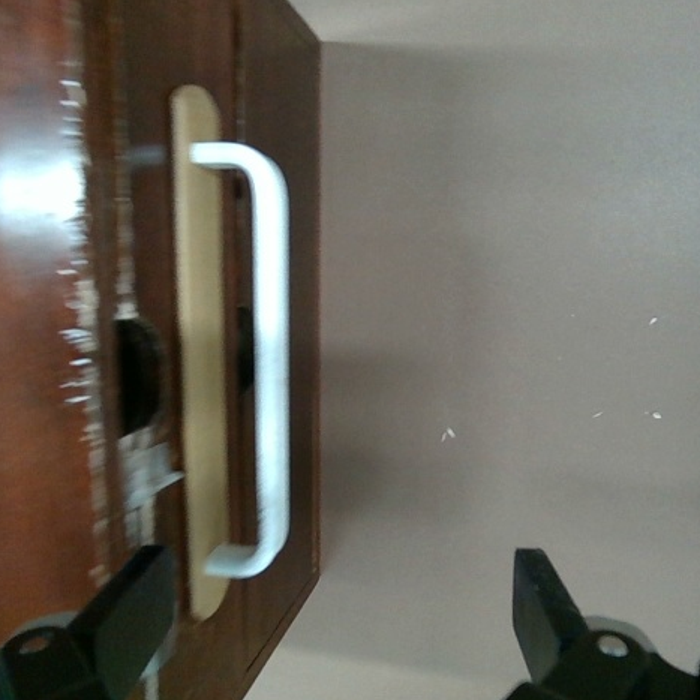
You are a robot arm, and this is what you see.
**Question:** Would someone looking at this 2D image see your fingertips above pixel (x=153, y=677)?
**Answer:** Yes.

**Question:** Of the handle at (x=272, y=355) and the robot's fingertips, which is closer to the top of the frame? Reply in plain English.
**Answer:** The handle at (x=272, y=355) is closer to the top edge than the robot's fingertips.

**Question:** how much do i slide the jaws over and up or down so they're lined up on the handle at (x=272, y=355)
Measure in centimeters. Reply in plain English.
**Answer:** Correction is 3 centimetres left and 6 centimetres up.

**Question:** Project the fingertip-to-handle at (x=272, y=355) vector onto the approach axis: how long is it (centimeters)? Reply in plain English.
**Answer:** Roughly 5 centimetres ahead of the tips.

